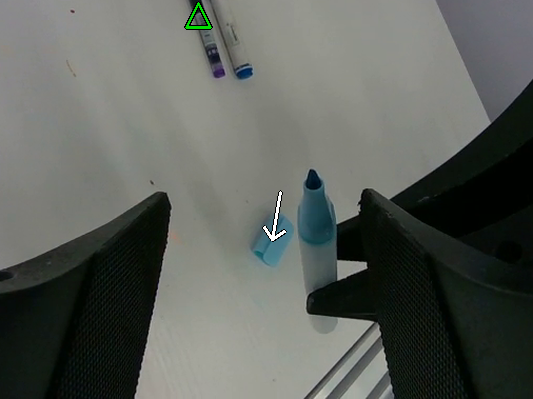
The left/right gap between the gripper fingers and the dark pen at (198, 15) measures 6 cm left.
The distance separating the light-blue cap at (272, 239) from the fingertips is 19 cm.
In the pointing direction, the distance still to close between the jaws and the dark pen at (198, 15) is 24 cm.
